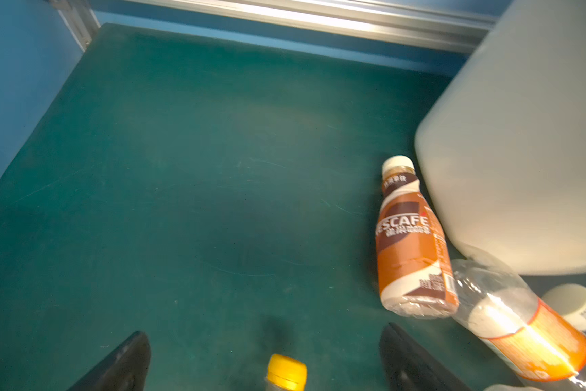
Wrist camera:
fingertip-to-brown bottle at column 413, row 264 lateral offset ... Right by 13.0 centimetres
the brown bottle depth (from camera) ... 19.0 centimetres
